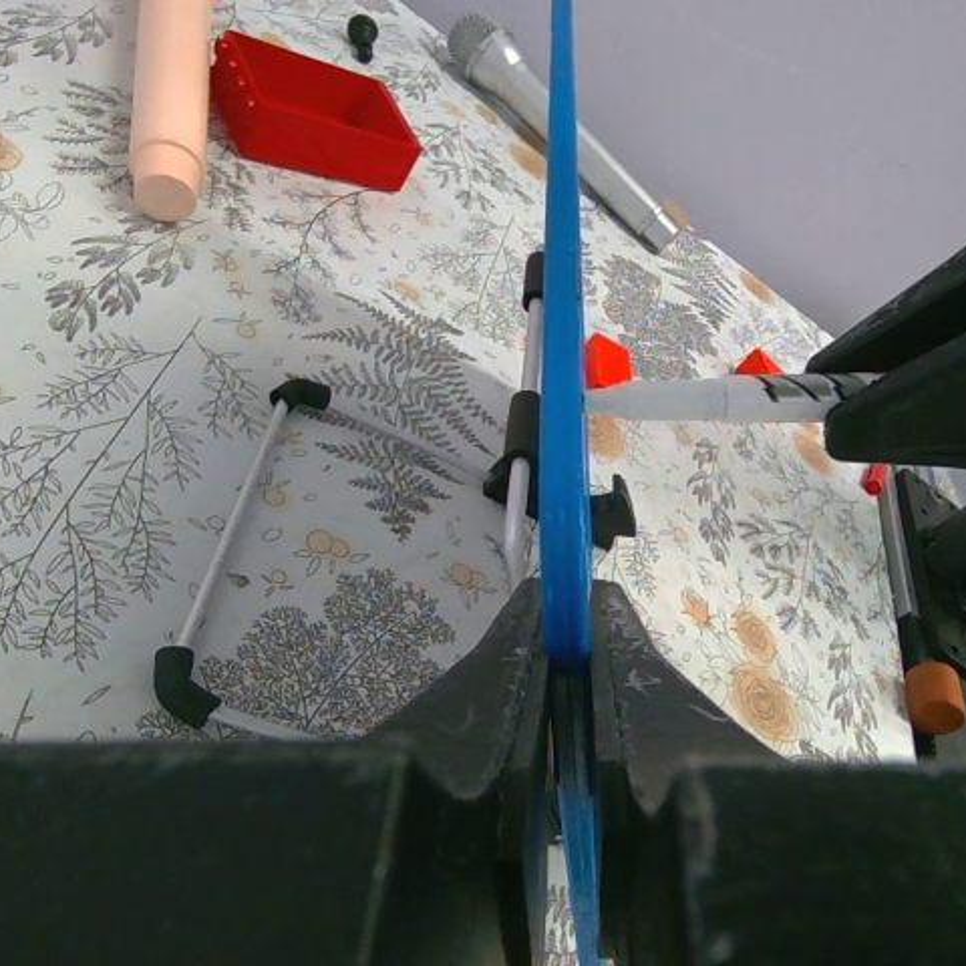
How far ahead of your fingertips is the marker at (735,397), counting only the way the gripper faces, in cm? About 4.6 centimeters.
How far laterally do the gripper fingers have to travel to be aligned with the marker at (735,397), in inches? Roughly 1.3 inches to the right.
